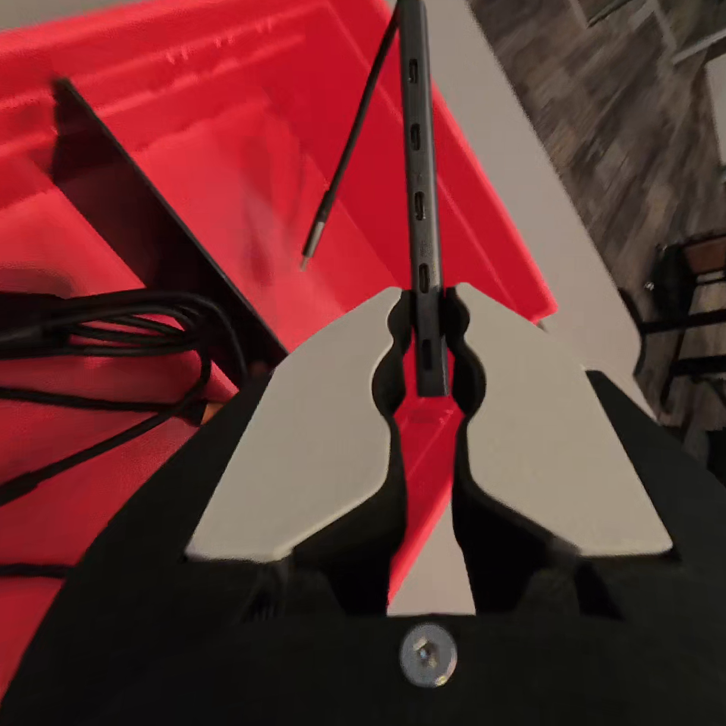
### Where along the depth axis is the spot at (552, 265), counting from the camera?
Maybe 458 millimeters.

### what depth is the spot at (98, 418) at
It's about 235 millimeters away.

### Please report the distance between the lens and the spot at (124, 376).
It's about 241 millimeters away.

### Relative to the camera, is the spot at (255, 545) farther off than the spot at (576, 135)?
Nope.

